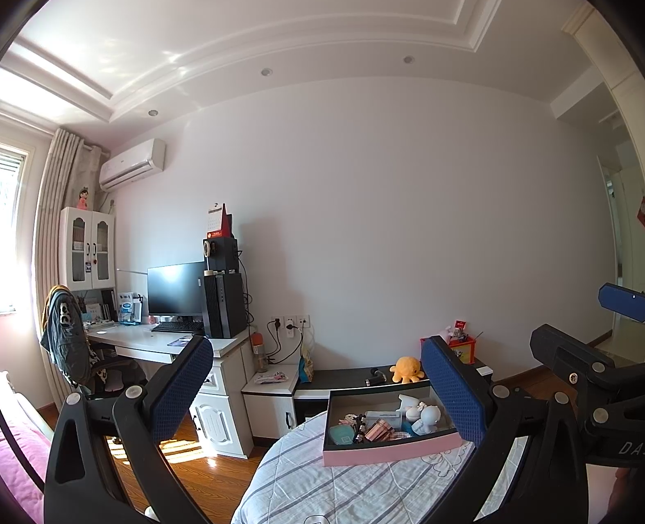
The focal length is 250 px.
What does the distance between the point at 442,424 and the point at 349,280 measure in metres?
1.215

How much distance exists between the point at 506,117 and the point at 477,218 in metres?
1.137

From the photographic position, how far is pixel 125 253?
1798mm

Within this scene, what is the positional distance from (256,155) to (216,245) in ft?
2.544

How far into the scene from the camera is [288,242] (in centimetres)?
166.2

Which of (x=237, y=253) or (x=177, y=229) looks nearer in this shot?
(x=237, y=253)

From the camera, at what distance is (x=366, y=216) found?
1.631m

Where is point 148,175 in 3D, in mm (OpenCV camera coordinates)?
(-1574, -790, 1798)

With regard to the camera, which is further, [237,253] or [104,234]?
[104,234]

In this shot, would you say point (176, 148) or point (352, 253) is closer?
point (352, 253)

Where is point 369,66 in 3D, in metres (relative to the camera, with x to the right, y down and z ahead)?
(0.378, -1.525, 1.517)

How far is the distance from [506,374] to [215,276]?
2274 mm

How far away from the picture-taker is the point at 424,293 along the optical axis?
1581 millimetres

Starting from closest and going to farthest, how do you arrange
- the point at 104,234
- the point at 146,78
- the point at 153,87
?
1. the point at 146,78
2. the point at 153,87
3. the point at 104,234

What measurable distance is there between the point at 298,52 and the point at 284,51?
0.103 m

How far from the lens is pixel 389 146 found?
1636 millimetres

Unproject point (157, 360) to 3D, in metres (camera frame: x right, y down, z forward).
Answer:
(-0.935, 0.561, 1.131)

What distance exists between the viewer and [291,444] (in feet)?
1.466

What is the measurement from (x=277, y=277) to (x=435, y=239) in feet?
3.598

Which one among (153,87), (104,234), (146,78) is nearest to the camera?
(146,78)

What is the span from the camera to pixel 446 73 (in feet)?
4.891

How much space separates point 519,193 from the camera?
153.6cm

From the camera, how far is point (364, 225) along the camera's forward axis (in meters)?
1.630
